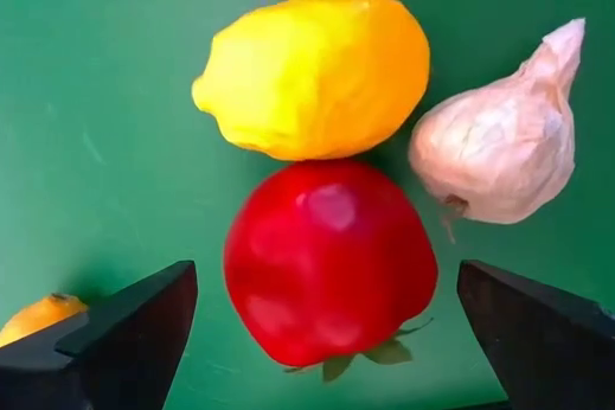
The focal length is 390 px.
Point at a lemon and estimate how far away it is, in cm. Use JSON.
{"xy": [308, 88], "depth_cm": 9.9}
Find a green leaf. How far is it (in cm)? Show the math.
Position in the image: (390, 353)
Opposite edges: (367, 357), (406, 349)
Apparent span = √((406 - 367)² + (357 - 349)²) = 40 px
Actual span ≈ 2.0 cm
Depth = focal length × actual span / apparent span = 390 × 2.0 / 40 = 19.5 cm
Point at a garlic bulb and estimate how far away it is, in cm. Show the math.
Position in the image: (491, 155)
Opposite edges: (492, 84), (560, 191)
Apparent span = √((560 - 492)² + (191 - 84)²) = 127 px
Actual span ≈ 3.7 cm
Depth = focal length × actual span / apparent span = 390 × 3.7 / 127 = 11.4 cm
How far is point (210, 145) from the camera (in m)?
0.158
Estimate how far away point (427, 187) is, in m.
0.129
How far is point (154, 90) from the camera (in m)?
0.152
